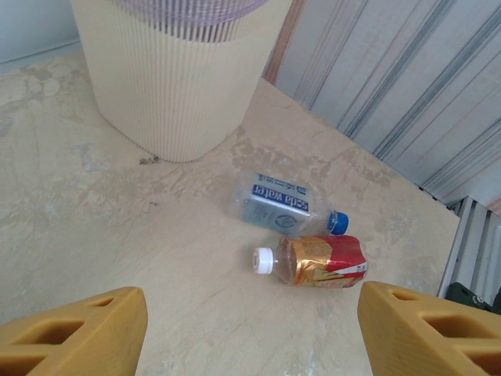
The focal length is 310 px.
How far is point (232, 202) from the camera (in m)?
0.41
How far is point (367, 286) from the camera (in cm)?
8.6
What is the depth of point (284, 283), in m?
0.38
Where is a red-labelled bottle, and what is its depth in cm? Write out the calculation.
Position in the image: (321, 262)
Edge pixels: (309, 236), (309, 286)
Span in pixels = 286 - 236 = 50 px
Actual span ≈ 5.8 cm
Depth = focal length * actual span / span in pixels = 310 * 5.8 / 50 = 36.0 cm
